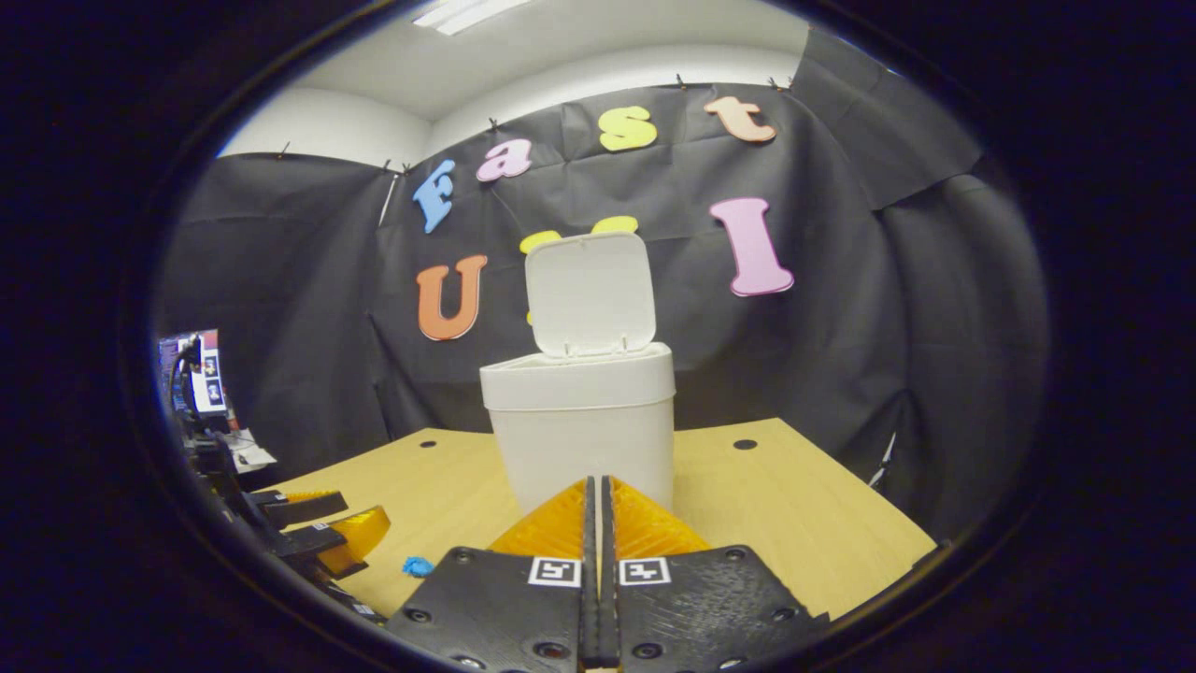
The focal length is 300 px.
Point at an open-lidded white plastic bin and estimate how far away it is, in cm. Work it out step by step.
Location: (575, 398)
Endpoints: (480, 374), (672, 369)
Apparent size = √((672 - 480)² + (374 - 369)²) = 192 px
True size ≈ 18.3 cm
Distance = focal length · true size / apparent size = 300 · 18.3 / 192 = 28.6 cm
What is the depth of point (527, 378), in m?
0.267
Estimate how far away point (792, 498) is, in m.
0.337
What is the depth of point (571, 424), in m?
0.266
